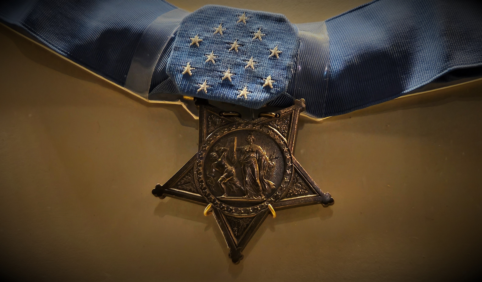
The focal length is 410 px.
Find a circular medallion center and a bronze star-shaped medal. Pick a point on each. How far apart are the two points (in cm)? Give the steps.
Circular medallion center: pixel (243, 168), depth ≈ 11.8 cm
Bronze star-shaped medal: pixel (245, 171), depth ≈ 11.8 cm
Gap in the image plane ≈ 0.1 cm
Depth gap = 11.8 - 11.8 = 0.0 cm
Straight-line distance = sqrt(gap in the image plane^2 + depth gap^2) = sqrt(0.1^2 + 0.0^2) = 0.1 cm
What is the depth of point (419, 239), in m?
0.122
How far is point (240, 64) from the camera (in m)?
0.115
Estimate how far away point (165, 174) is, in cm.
12.4
